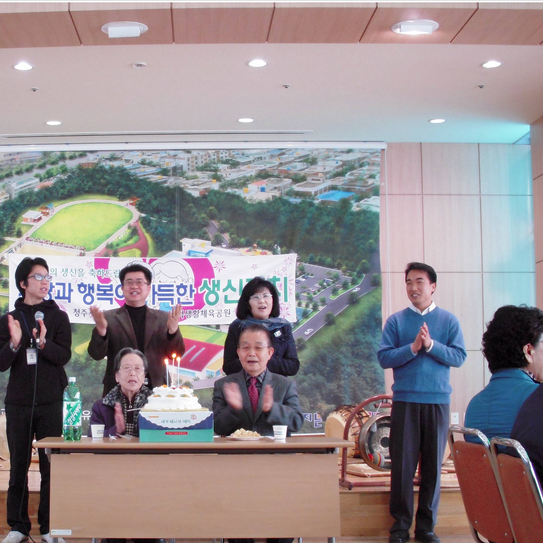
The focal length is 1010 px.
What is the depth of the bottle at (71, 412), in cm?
488.0
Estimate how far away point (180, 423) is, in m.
4.801
